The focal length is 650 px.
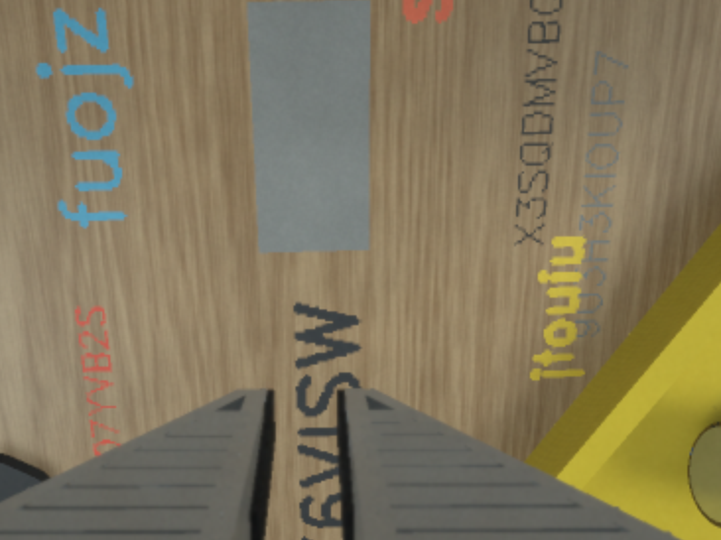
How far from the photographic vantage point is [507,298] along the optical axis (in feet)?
0.55

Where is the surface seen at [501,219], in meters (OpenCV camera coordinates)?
(0.034, -0.012, 0.162)

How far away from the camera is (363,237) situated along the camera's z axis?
0.16 metres

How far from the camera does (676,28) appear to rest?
0.15m

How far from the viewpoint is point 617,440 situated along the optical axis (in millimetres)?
168

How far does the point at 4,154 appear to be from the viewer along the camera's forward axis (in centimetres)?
14.5

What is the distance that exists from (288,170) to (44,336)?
0.07m

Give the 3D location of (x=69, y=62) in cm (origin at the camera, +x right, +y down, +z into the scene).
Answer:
(-6.5, -4.7, 14.1)

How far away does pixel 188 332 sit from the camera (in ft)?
0.54

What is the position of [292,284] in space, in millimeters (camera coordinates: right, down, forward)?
(-17, 4, 162)

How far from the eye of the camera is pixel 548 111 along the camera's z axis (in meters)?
0.15

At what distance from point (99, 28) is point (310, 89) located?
0.160 ft

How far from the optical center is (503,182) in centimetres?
15.9

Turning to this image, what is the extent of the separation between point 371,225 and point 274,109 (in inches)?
1.43

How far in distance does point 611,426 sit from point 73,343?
0.14 meters

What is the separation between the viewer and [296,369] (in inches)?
6.67

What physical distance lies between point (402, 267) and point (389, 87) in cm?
4.4

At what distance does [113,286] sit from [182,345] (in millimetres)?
23
